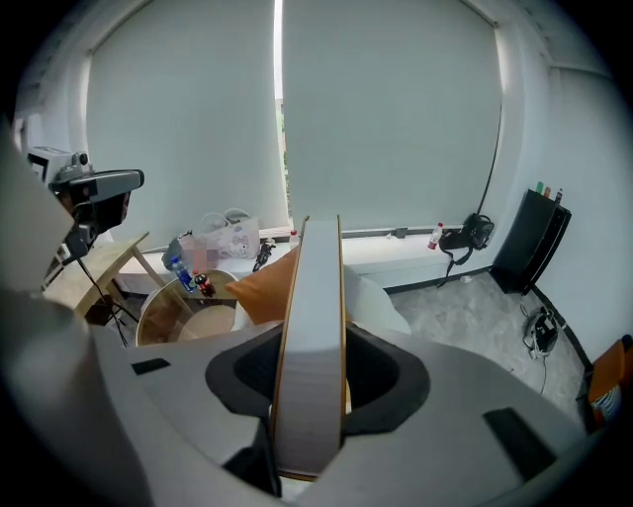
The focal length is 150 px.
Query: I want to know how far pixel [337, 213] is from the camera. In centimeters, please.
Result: 90.5 cm
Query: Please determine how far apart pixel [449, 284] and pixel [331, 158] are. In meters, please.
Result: 1.453 m
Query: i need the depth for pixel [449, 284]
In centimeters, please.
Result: 110.4 cm
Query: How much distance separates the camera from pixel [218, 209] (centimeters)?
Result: 86.5 cm
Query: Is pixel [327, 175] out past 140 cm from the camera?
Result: No
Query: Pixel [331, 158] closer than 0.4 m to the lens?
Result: No
